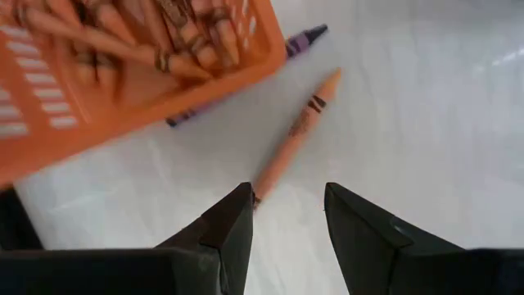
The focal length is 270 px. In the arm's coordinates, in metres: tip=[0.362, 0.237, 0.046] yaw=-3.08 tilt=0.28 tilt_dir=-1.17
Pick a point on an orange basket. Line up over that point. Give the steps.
Orange basket: pixel (98, 74)
Where the gripper would land: (289, 179)
Error right in the picture ≈ -0.093 m
Error up in the picture ≈ 0.055 m
Picture right, in the arm's axes = (cos(yaw), sin(yaw)) = (cos(-3.08), sin(-3.08)) = (-0.998, -0.062)
Picture up, in the arm's axes = (-sin(yaw), cos(yaw)) = (0.062, -0.998)
Move = error right * picture right + error up * picture up = -0.093 * (-0.998, -0.062) + 0.055 * (0.062, -0.998) = (0.096, -0.049) m
Target = tip + move = (0.362, 0.237) + (0.096, -0.049) = (0.458, 0.188) m
Length of the move = sqrt(0.096^2 + (-0.049)^2) = 0.108 m
Lined up already (within 0.02 m)? 0.108 >= 0.02, so no
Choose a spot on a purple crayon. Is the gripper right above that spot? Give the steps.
Purple crayon: pixel (304, 39)
Where the gripper would land: (289, 179)
Error right in the picture ≈ 0.007 m
Error up in the picture ≈ 0.072 m
Picture right, in the arm's axes = (cos(yaw), sin(yaw)) = (cos(-3.08), sin(-3.08)) = (-0.998, -0.062)
Picture up, in the arm's axes = (-sin(yaw), cos(yaw)) = (0.062, -0.998)
Move = error right * picture right + error up * picture up = 0.007 * (-0.998, -0.062) + 0.072 * (0.062, -0.998) = (-0.003, -0.072) m
Target = tip + move = (0.362, 0.237) + (-0.003, -0.072) = (0.359, 0.165) m
Length of the move = sqrt((-0.003)^2 + (-0.072)^2) = 0.072 m
Lined up (within 0.02 m)? 0.072 >= 0.02, so no
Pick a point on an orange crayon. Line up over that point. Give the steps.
Orange crayon: pixel (296, 135)
Where the gripper would land: (289, 179)
Error right in the picture ≈ 0.003 m
Error up in the picture ≈ 0.024 m
Picture right, in the arm's axes = (cos(yaw), sin(yaw)) = (cos(-3.08), sin(-3.08)) = (-0.998, -0.062)
Picture up, in the arm's axes = (-sin(yaw), cos(yaw)) = (0.062, -0.998)
Move = error right * picture right + error up * picture up = 0.003 * (-0.998, -0.062) + 0.024 * (0.062, -0.998) = (-0.002, -0.024) m
Target = tip + move = (0.362, 0.237) + (-0.002, -0.024) = (0.360, 0.213) m
Length of the move = sqrt((-0.002)^2 + (-0.024)^2) = 0.024 m
Lined up already (within 0.02 m)? 0.024 >= 0.02, so no
